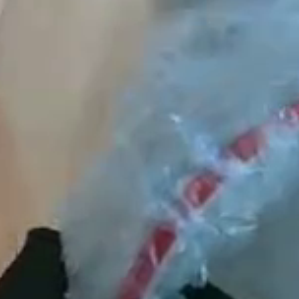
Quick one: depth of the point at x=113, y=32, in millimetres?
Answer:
Maybe 328 mm.
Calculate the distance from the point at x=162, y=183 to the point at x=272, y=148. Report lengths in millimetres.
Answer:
It's about 13 mm.
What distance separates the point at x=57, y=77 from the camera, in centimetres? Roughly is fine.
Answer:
About 32 cm from the camera.
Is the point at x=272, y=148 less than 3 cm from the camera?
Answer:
No
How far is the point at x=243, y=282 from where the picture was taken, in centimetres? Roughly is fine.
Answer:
Roughly 11 cm from the viewpoint.
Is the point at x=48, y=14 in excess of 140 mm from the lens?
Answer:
Yes
